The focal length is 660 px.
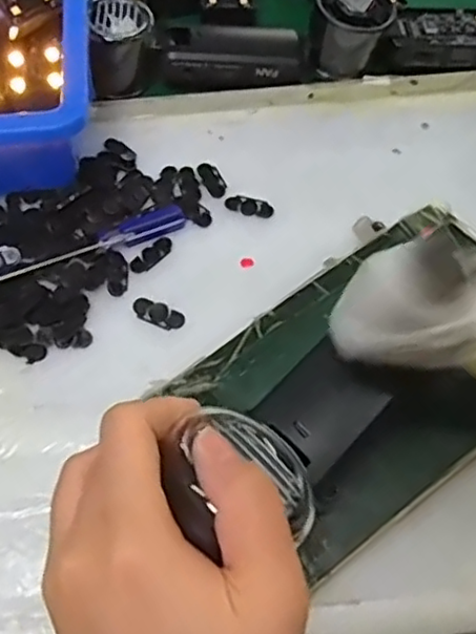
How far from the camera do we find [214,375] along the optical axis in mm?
324

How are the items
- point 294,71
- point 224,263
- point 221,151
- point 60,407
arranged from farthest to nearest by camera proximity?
1. point 294,71
2. point 221,151
3. point 224,263
4. point 60,407

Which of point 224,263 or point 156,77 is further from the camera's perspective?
point 156,77

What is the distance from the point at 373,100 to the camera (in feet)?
1.506

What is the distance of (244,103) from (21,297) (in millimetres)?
214

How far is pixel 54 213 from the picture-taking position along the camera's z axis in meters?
0.391

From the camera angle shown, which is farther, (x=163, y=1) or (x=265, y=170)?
(x=163, y=1)

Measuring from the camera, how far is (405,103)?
1.472 ft

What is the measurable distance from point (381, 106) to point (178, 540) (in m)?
0.344

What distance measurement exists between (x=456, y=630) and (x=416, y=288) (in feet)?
0.487

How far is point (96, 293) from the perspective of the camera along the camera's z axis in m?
0.366

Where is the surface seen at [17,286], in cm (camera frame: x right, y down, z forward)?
(-12.5, -1.7, 36.8)

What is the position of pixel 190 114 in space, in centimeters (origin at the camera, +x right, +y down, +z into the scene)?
(-3.3, -14.3, 45.2)

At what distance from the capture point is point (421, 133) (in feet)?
1.424

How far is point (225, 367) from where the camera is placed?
32.7cm

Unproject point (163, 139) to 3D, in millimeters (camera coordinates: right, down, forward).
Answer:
(-50, -120, 432)

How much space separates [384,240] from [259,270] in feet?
0.234

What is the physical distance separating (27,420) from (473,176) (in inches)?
11.83

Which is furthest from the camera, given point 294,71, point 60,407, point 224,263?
point 294,71

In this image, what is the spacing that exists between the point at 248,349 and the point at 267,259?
0.239 feet

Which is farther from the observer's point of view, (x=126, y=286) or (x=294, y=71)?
(x=294, y=71)

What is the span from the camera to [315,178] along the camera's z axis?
1.364ft

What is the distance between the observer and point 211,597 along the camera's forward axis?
0.199m
